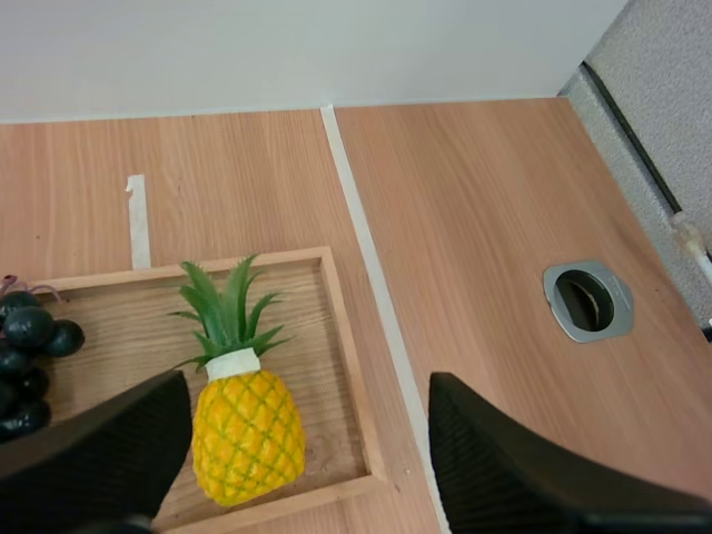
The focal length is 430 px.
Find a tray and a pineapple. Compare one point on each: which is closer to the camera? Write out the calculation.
Tray: at (137, 342), depth ~ 27.1 cm
Pineapple: at (248, 433), depth ~ 20.9 cm
Depths: 20.9 < 27.1
Answer: pineapple
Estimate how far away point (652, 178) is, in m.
0.395
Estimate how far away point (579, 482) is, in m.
0.061
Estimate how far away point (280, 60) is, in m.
0.342
